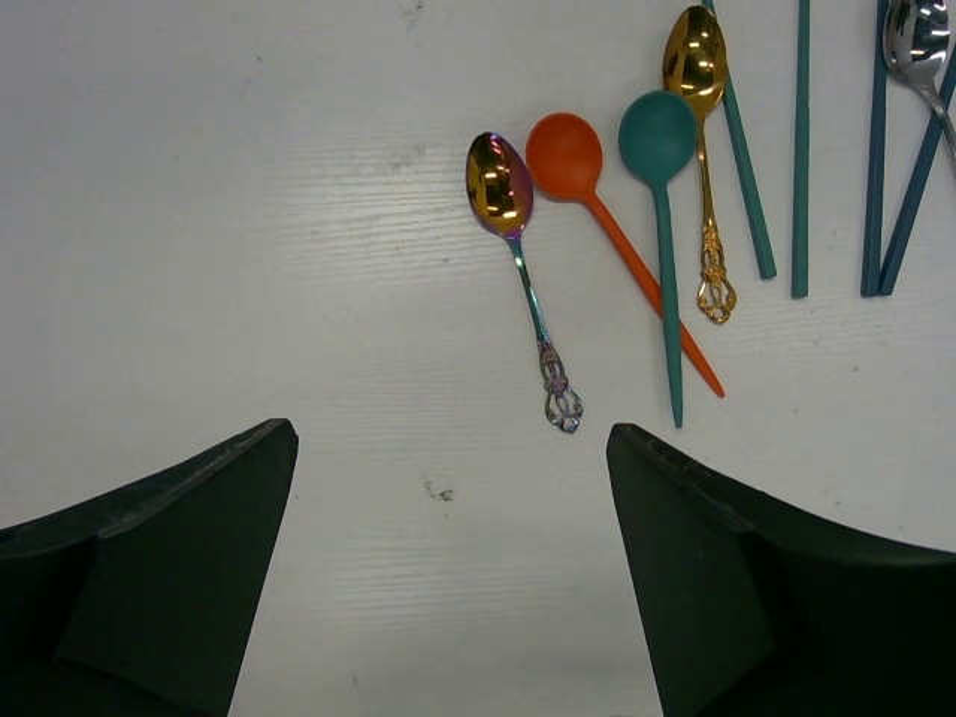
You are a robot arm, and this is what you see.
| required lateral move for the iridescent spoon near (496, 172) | Right. |
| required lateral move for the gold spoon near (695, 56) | Right. |
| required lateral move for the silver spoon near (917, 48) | Right. |
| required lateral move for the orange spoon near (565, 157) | Right. |
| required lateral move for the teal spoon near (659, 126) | Right. |
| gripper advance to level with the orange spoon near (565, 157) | 20 centimeters. |
